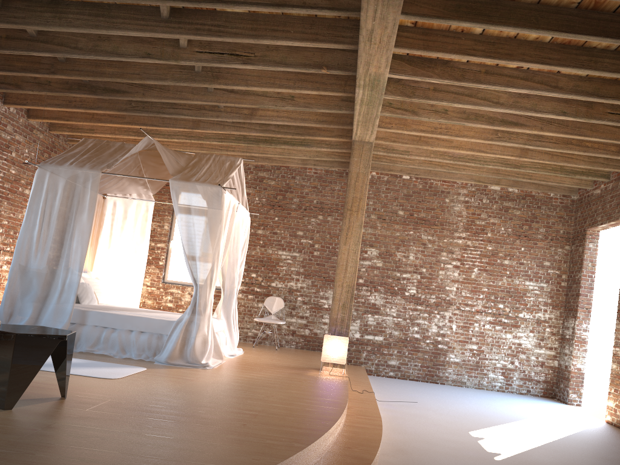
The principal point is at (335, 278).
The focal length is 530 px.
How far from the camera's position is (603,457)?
5474 mm

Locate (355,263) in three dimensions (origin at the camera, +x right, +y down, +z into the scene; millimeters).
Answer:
(245, -208, 7098)

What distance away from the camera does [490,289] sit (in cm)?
969

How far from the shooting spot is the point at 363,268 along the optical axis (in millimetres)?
9728

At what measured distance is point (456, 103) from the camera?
20.4 feet

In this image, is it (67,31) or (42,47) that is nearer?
(67,31)

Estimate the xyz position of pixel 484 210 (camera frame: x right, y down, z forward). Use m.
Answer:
(2.69, -1.25, 9.75)

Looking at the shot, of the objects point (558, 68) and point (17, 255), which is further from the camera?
point (17, 255)

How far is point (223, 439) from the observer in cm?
333

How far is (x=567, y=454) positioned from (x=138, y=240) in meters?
6.40

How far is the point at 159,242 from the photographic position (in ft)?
32.1

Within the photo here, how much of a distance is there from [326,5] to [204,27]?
1.32m

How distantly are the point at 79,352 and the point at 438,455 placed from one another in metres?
4.16

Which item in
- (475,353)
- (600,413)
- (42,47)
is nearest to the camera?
(42,47)

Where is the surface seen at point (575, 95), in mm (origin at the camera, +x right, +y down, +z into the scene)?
(2504, -1928, 5617)

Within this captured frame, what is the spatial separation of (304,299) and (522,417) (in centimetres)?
424

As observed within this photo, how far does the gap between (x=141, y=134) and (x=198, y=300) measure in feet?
12.7

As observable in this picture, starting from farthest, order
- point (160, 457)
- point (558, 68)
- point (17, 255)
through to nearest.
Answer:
point (17, 255) > point (558, 68) > point (160, 457)

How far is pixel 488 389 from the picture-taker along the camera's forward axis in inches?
378

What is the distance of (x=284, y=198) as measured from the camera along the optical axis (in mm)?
9798

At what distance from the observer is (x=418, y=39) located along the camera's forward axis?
5065 mm

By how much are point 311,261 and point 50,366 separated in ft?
17.7

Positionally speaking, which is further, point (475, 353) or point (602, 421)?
point (475, 353)
